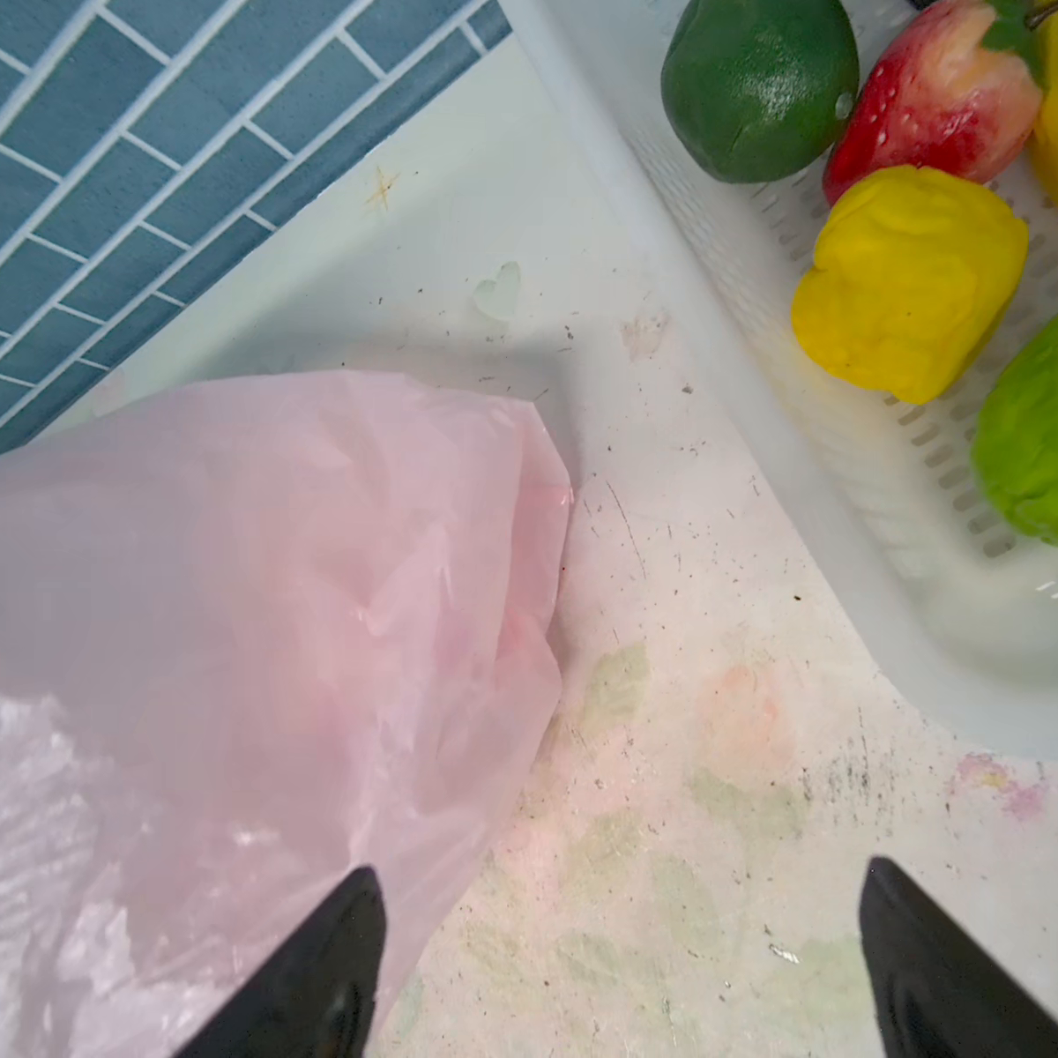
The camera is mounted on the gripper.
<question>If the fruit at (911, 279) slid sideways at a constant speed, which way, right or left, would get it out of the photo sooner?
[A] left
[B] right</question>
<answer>B</answer>
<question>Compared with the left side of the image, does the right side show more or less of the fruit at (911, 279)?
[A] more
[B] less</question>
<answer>A</answer>
